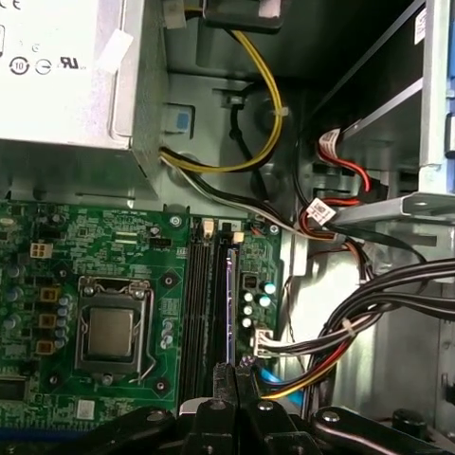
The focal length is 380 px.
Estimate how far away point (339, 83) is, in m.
0.235
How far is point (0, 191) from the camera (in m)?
0.268
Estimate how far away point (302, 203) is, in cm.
28.4
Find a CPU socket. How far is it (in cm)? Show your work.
Position in the image: (114, 307)
Endpoints: (112, 375), (118, 279)
Size in pixels = √((118 − 112)² + (375 − 279)²) = 96 px
Physical size ≈ 6.7 cm
Depth = focal length × physical size / size in pixels = 380 × 6.7 / 96 = 26.5 cm
